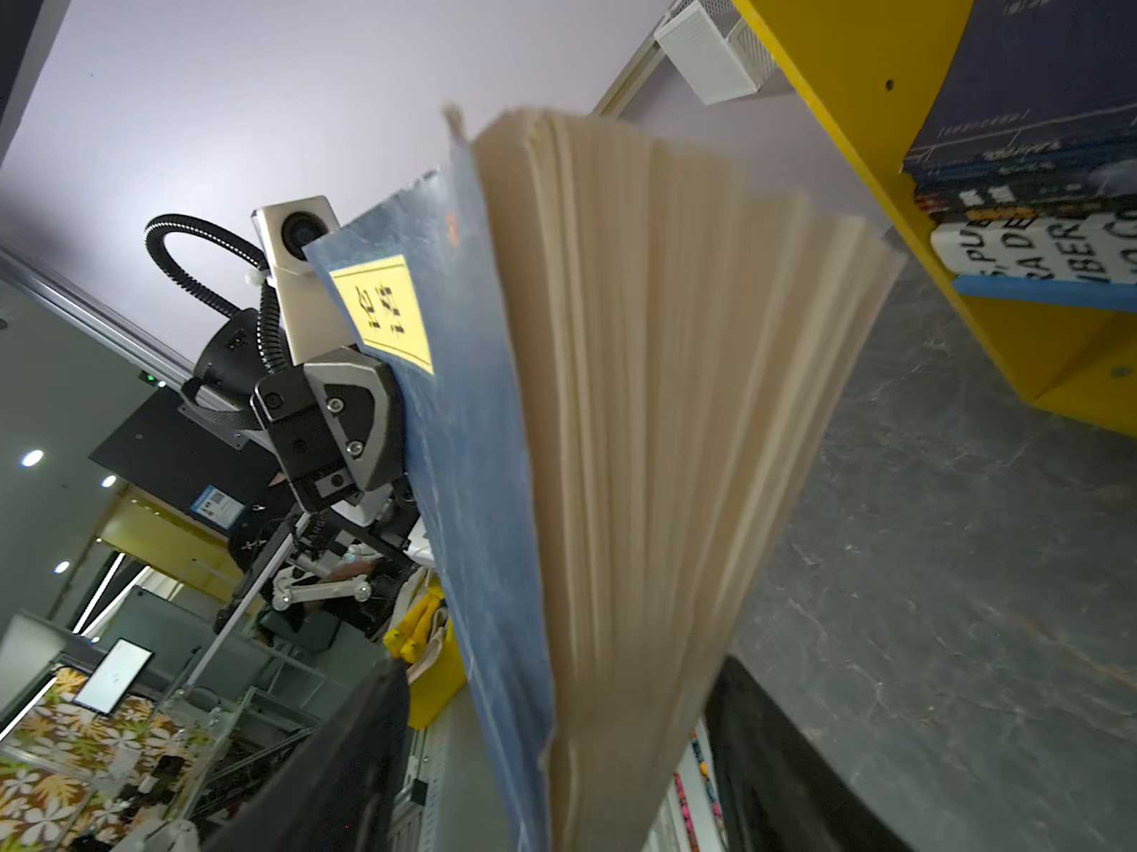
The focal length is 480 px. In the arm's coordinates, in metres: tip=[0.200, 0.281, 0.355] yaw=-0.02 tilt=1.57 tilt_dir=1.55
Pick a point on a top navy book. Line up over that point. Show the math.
Top navy book: pixel (1067, 72)
Going straight down, the gripper lands: below the image
Gap right in the image ≈ 0.255 m
Gap up in the image ≈ 0.208 m
Image right, in the arm's axes = (cos(yaw), sin(yaw)) = (cos(-0.02), sin(-0.02)) = (1.000, -0.020)
Image up, in the arm's axes = (-sin(yaw), cos(yaw)) = (0.020, 1.000)
Move = gap right · image right + gap up · image up = 0.255 · (1.000, -0.020) + 0.208 · (0.020, 1.000) = (0.259, 0.203) m
Target = tip + move = (0.200, 0.281) + (0.259, 0.203) = (0.459, 0.484) m
Length of the move = √(0.259² + 0.203²) = 0.329 m
Already lined up (within 0.02 m)? 0.329 ≥ 0.02, so no
